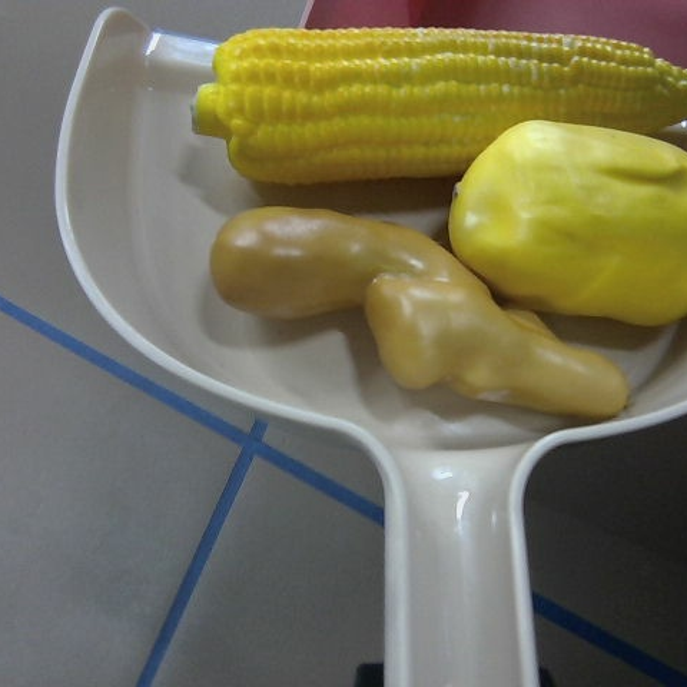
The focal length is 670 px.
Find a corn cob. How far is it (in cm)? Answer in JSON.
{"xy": [451, 99], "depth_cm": 21.7}
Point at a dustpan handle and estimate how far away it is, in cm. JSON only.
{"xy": [457, 571], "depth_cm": 15.0}
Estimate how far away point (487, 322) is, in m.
0.192
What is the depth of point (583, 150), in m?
0.202
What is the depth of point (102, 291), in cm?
18.0
